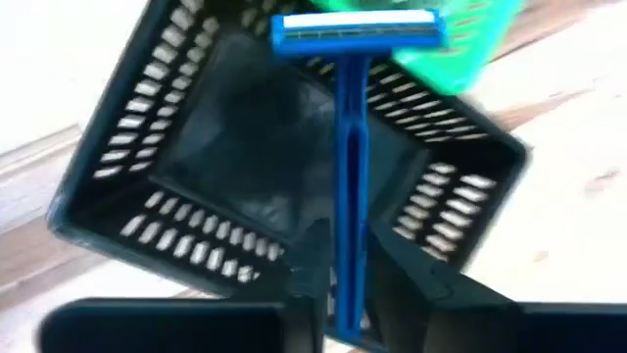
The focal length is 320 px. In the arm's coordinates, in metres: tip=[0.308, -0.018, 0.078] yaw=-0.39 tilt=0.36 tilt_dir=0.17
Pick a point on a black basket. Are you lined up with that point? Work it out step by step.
Black basket: at (194, 191)
Where the gripper would land: (296, 196)
Error right in the picture ≈ -0.053 m
Error up in the picture ≈ 0.005 m
Picture right, in the arm's axes = (cos(yaw), sin(yaw)) = (cos(-0.39), sin(-0.39)) = (0.925, -0.380)
Picture up, in the arm's axes = (-sin(yaw), cos(yaw)) = (0.380, 0.925)
Move = error right × picture right + error up × picture up = -0.053 × (0.925, -0.380) + 0.005 × (0.380, 0.925) = (-0.047, 0.025) m
Target = tip + move = (0.308, -0.018) + (-0.047, 0.025) = (0.261, 0.007) m
Distance to move = √((-0.047)² + 0.025²) = 0.053 m
Lined up (within 0.02 m)? 0.053 ≥ 0.02, so no
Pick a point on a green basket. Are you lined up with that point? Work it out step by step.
Green basket: at (447, 68)
Where the gripper would land: (296, 196)
Error right in the picture ≈ 0.045 m
Error up in the picture ≈ 0.059 m
Picture right, in the arm's axes = (cos(yaw), sin(yaw)) = (cos(-0.39), sin(-0.39)) = (0.925, -0.380)
Picture up, in the arm's axes = (-sin(yaw), cos(yaw)) = (0.380, 0.925)
Move = error right × picture right + error up × picture up = 0.045 × (0.925, -0.380) + 0.059 × (0.380, 0.925) = (0.064, 0.037) m
Target = tip + move = (0.308, -0.018) + (0.064, 0.037) = (0.372, 0.019) m
Distance to move = √(0.064² + 0.037²) = 0.074 m
Lined up (within 0.02 m)? 0.074 ≥ 0.02, so no
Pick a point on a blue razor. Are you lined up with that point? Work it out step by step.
Blue razor: at (347, 37)
Where the gripper would land: (296, 196)
Error right in the picture ≈ -0.011 m (measured parallel to the ground, though from here the point appears right of the landing spot)
Error up in the picture ≈ 0.057 m
Picture right, in the arm's axes = (cos(yaw), sin(yaw)) = (cos(-0.39), sin(-0.39)) = (0.925, -0.380)
Picture up, in the arm's axes = (-sin(yaw), cos(yaw)) = (0.380, 0.925)
Move = error right × picture right + error up × picture up = -0.011 × (0.925, -0.380) + 0.057 × (0.380, 0.925) = (0.011, 0.057) m
Target = tip + move = (0.308, -0.018) + (0.011, 0.057) = (0.319, 0.039) m
Distance to move = √(0.011² + 0.057²) = 0.058 m
Lined up (within 0.02 m)? 0.058 ≥ 0.02, so no
